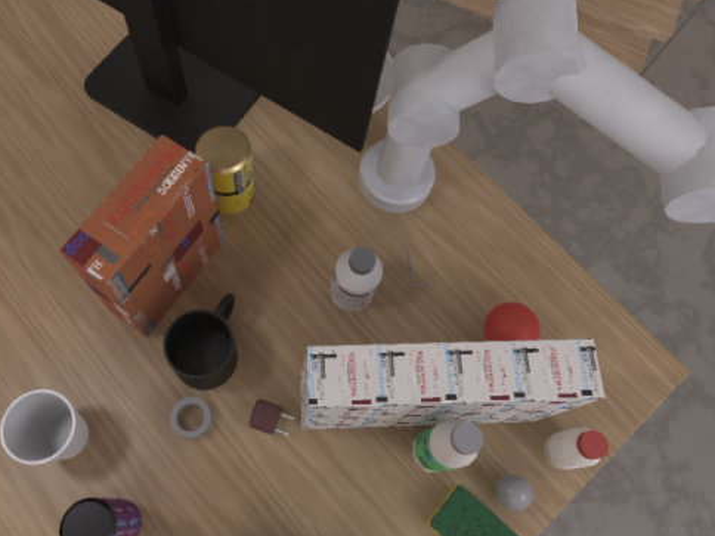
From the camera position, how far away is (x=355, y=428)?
2.588 ft

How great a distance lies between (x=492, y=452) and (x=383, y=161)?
38.3cm

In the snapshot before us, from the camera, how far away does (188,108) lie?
0.902 metres

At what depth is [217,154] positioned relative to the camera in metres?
0.758

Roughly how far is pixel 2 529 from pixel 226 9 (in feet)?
2.052

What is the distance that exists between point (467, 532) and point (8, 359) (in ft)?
1.892

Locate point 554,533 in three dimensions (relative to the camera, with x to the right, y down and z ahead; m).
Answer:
(0.425, 0.575, 1.451)

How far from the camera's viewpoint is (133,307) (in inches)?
27.40

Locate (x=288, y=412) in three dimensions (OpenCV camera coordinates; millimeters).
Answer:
(-84, 175, 786)

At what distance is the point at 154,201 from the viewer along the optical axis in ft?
2.081

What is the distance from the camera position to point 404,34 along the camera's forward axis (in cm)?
187.2

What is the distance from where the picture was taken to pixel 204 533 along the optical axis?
72.9 centimetres

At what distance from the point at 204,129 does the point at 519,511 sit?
25.04 inches

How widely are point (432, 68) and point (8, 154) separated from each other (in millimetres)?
584

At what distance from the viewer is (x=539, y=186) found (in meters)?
1.748

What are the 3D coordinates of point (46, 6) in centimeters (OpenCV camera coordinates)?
(-47.0, -39.6, 94.6)

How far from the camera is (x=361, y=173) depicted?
2.868ft

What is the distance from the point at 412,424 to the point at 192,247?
33.7 cm
